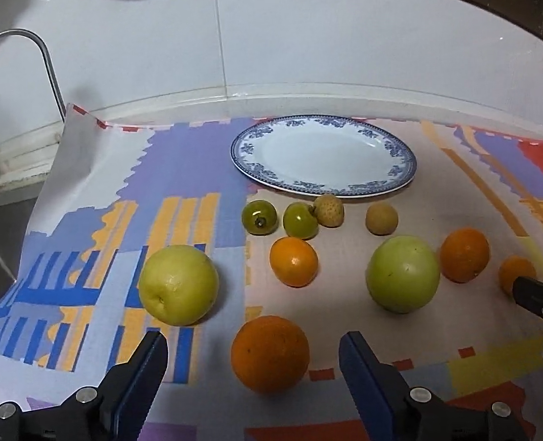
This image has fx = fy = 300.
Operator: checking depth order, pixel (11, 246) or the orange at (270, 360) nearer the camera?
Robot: Going with the orange at (270, 360).
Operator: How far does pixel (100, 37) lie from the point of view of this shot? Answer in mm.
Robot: Depth: 343 millimeters.
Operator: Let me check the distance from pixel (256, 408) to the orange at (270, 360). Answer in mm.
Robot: They're about 36 millimeters apart.
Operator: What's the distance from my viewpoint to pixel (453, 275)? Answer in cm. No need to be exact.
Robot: It's roughly 19 centimeters from the lens.
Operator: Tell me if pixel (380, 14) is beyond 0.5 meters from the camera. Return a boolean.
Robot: False
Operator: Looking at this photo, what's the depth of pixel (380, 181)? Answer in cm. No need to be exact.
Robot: Somewhere near 29 centimeters.
